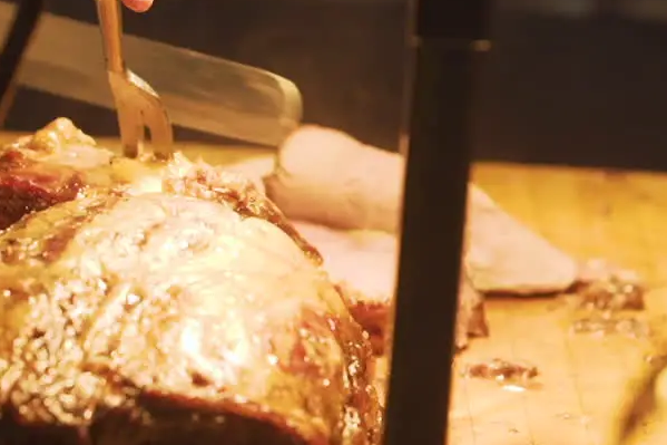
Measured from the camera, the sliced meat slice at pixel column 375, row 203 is 130.4 centimetres away.
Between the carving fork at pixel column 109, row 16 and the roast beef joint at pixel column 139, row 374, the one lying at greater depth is the carving fork.
